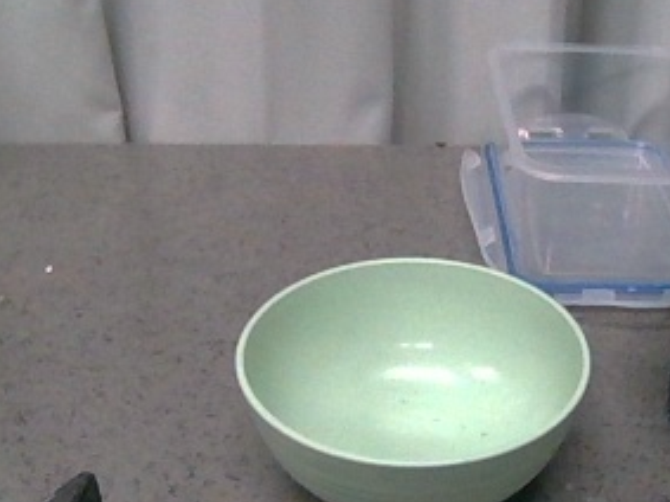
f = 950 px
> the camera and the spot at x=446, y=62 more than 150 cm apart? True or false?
false
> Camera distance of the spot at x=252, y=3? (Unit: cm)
65.6
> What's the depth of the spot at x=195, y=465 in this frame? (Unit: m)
0.400
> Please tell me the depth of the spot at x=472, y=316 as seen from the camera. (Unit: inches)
16.5
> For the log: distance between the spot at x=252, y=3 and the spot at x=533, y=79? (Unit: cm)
20.8
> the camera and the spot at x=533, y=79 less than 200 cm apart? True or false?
true
